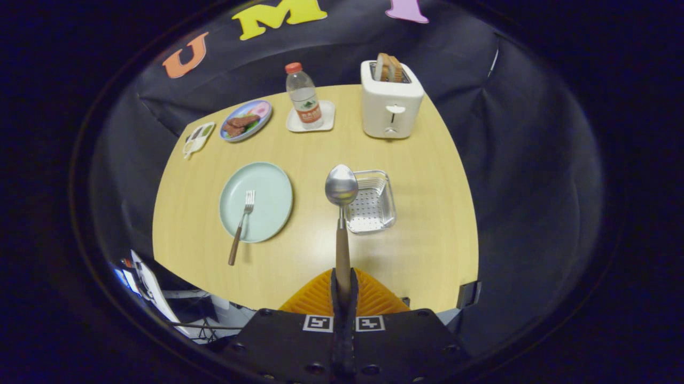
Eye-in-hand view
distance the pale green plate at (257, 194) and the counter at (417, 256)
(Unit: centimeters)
About 38.4 centimeters

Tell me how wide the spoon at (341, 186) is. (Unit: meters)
About 0.042 meters

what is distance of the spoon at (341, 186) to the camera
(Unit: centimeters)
About 18.5 centimeters

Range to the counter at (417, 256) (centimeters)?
About 30.1 centimeters

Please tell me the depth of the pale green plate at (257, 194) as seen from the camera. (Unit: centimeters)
About 36.9 centimeters

